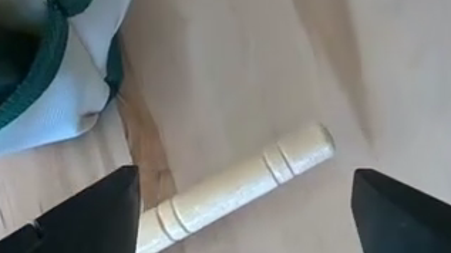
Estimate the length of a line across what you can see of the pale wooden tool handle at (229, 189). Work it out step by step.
Actual size ≈ 1.5 cm
Edges: (221, 174), (239, 207)
Apparent size = √((239 − 221)² + (207 − 174)²) = 38 px
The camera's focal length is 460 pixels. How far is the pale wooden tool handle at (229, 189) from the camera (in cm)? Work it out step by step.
Depth = focal length × actual size / apparent size = 460 × 1.5 / 38 = 18.2 cm
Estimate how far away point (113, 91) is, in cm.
22.0
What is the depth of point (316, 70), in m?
0.22
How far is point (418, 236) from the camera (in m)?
0.08
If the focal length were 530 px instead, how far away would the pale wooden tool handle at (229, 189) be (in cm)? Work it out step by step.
Depth = focal length × actual size / apparent size = 530 × 1.5 / 38 = 20.9 cm
